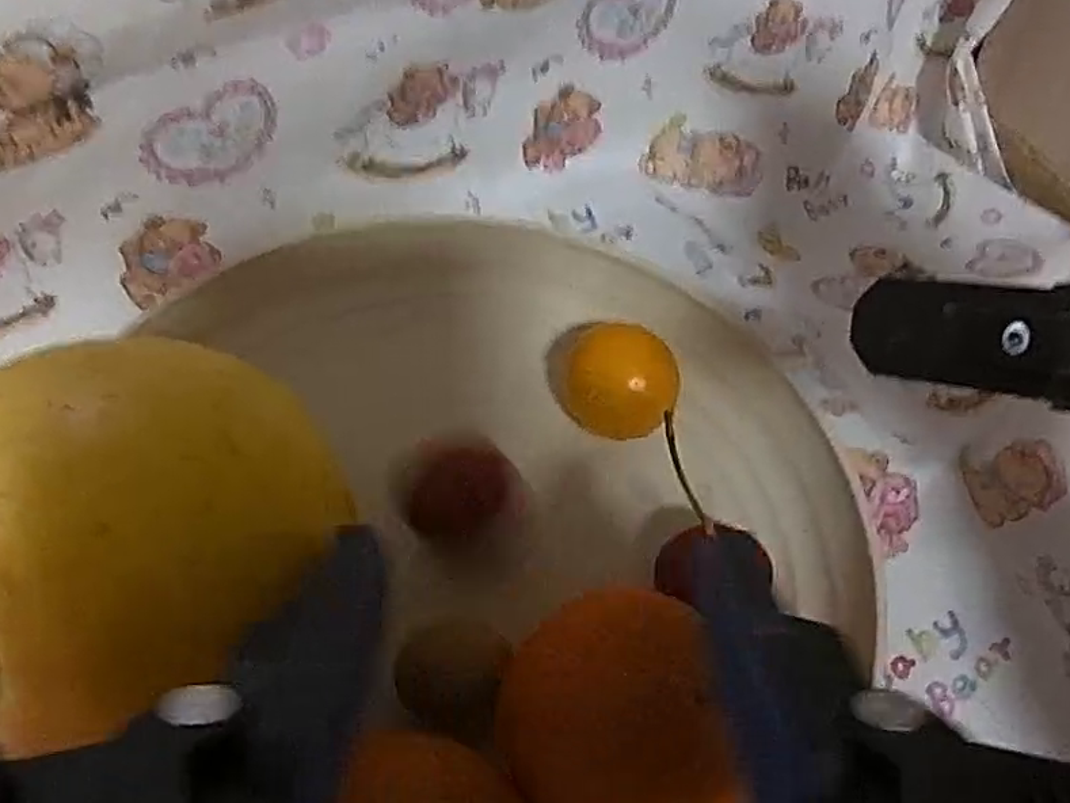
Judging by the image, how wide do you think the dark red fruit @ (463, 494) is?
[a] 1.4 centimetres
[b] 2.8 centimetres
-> [b] 2.8 centimetres
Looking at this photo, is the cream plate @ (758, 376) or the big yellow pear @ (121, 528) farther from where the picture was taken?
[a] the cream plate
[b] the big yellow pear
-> [a] the cream plate
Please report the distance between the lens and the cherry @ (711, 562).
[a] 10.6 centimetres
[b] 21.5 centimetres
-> [a] 10.6 centimetres
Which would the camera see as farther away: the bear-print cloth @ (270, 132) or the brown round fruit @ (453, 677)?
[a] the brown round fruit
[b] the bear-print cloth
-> [b] the bear-print cloth
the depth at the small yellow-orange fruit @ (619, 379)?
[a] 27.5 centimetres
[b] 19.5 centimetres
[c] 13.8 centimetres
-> [b] 19.5 centimetres
